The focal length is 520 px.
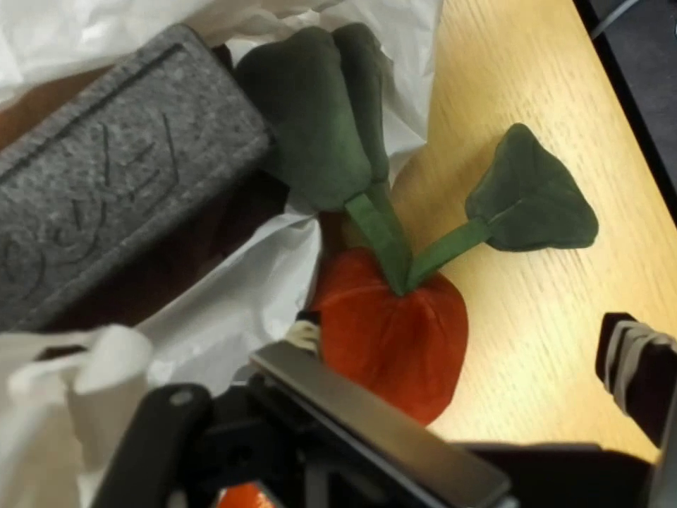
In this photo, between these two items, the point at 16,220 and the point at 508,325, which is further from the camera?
the point at 508,325

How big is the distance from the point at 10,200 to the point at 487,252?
0.196 m

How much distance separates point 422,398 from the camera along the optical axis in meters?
0.205

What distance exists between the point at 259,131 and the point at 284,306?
2.75 inches

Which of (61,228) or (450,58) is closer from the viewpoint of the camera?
(61,228)

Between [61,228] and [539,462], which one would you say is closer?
[539,462]

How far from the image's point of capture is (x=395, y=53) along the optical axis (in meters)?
0.214

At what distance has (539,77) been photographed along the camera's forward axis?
0.248 m

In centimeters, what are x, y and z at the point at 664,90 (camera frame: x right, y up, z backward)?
(18.4, 9.2, -28.4)

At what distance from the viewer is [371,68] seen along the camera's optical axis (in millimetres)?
206

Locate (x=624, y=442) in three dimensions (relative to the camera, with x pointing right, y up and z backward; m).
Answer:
(0.141, -0.092, -0.247)

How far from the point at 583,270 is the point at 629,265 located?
0.022 meters

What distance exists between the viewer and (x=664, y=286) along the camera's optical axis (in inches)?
9.63

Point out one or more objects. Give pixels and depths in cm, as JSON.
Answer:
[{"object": "dark grey block", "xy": [88, 184], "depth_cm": 17.2}]

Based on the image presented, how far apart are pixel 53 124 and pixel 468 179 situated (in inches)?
6.87

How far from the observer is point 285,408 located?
103 mm

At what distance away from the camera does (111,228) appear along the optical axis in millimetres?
172

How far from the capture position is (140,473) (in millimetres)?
83
